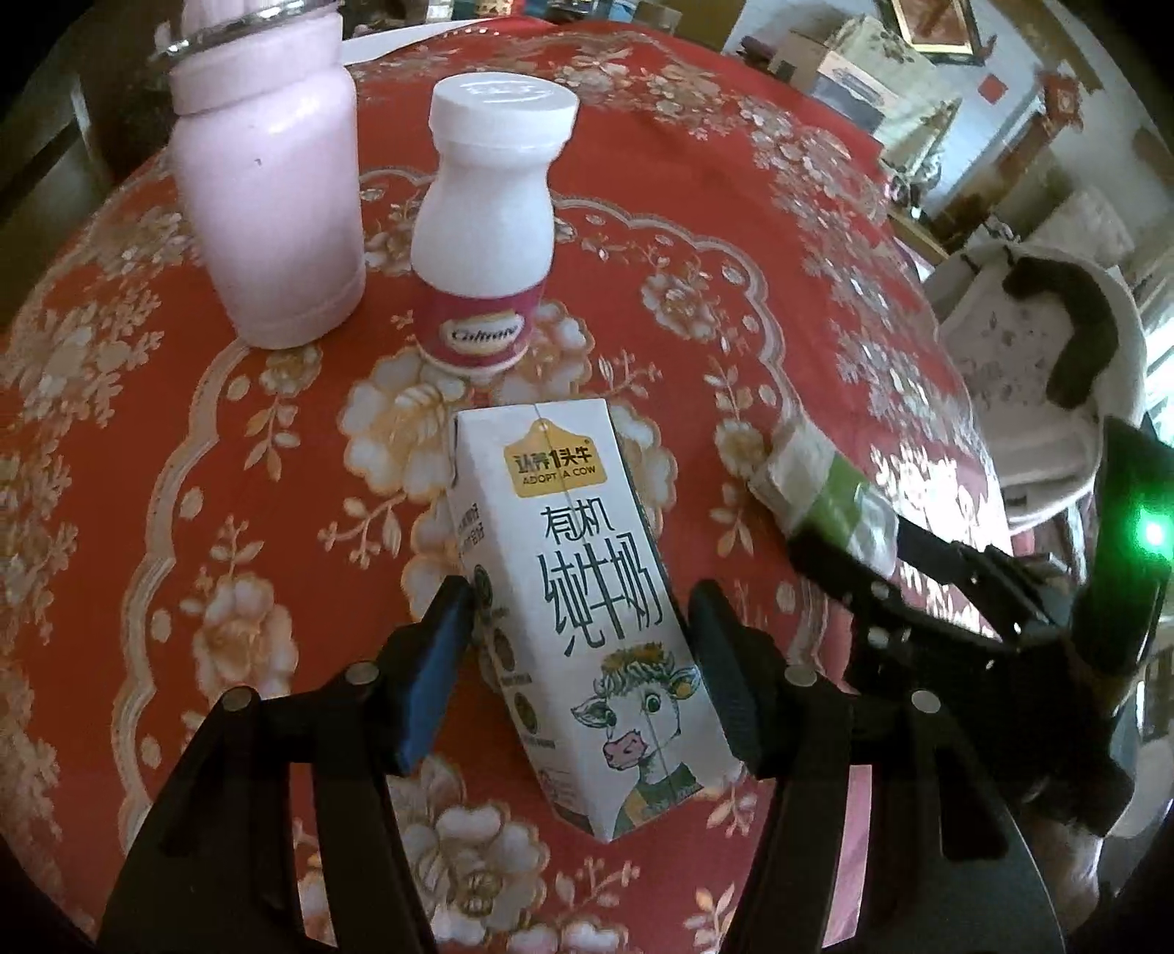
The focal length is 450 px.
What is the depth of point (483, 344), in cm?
15.1
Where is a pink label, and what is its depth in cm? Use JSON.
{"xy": [478, 330], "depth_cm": 14.4}
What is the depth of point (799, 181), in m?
0.366
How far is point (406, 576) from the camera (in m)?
0.135
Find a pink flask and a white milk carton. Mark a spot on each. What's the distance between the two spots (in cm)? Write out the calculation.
Pink flask: at (267, 191), depth ≈ 9.0 cm
White milk carton: at (587, 586), depth ≈ 10.7 cm
Gap in the image plane ≈ 14.8 cm
Depth gap = 10.7 - 9.0 = 1.7 cm
Total distance = √(gap in the image plane² + depth gap²) = √(14.8² + 1.7²) = 14.9 cm
